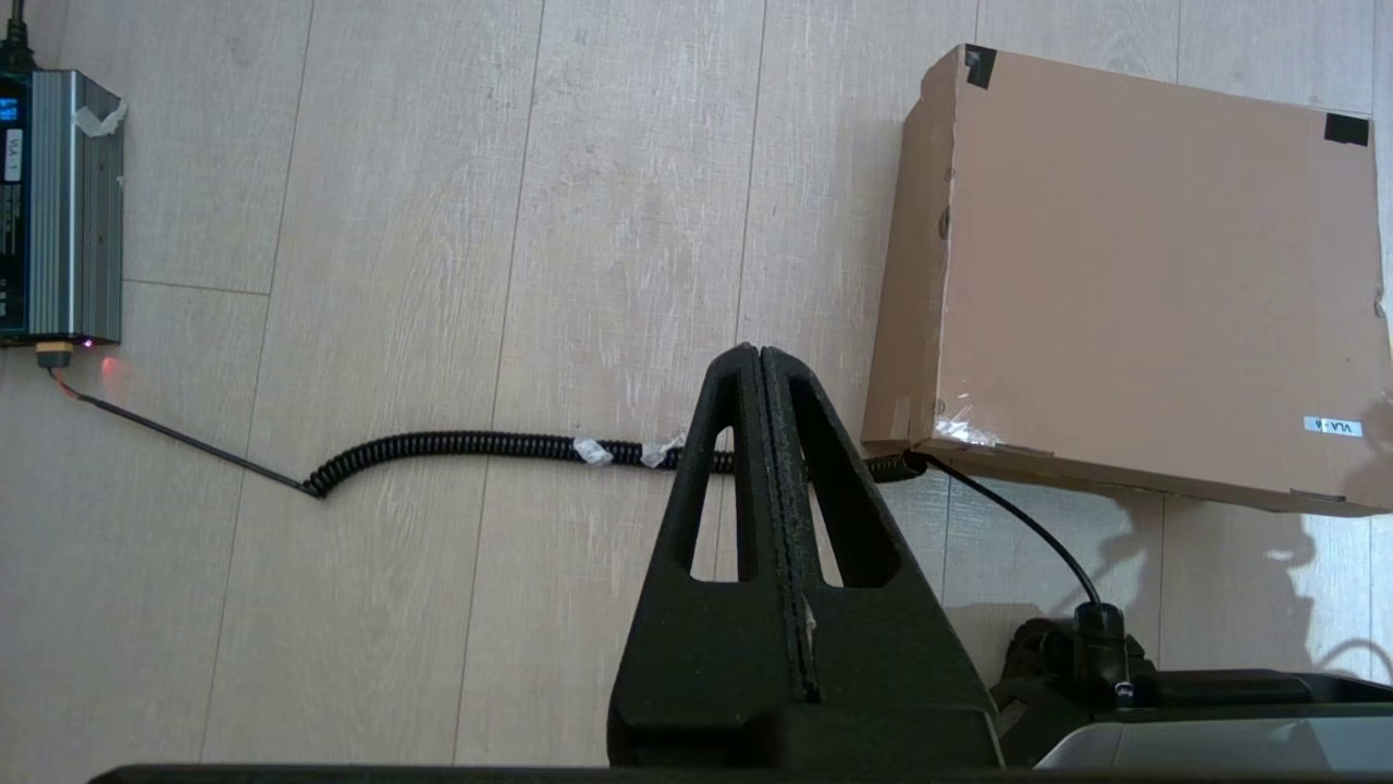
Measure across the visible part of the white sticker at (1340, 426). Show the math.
Physical size: about 4.1 cm
Edges: (1304, 422), (1361, 429)
Apparent size = sqrt((1361 - 1304)^2 + (429 - 422)^2) = 57 px
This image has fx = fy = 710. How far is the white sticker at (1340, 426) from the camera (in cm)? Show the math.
Distance from the camera = focal length * physical size / apparent size = 710 * 4.1 / 57 = 51.1 cm
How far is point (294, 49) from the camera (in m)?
0.634
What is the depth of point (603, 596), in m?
0.614
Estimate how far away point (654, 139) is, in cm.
64.0
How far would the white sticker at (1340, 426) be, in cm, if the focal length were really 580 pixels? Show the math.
Distance from the camera = focal length * physical size / apparent size = 580 * 4.1 / 57 = 41.7 cm
